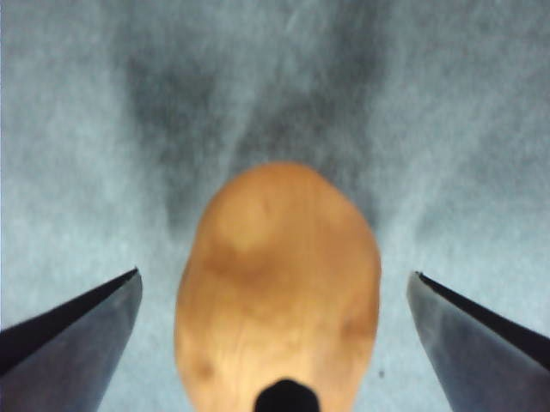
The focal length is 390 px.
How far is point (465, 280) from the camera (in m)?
0.160
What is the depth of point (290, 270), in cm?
9.2
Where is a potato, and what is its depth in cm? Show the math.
Pixel: (278, 287)
Edges: (278, 162), (278, 380)
Size in pixels = 380 - 162 = 218 px
True size ≈ 5.5 cm
Distance from the camera = focal length * true size / size in pixels = 390 * 5.5 / 218 = 9.8 cm
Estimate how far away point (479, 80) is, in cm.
12.4
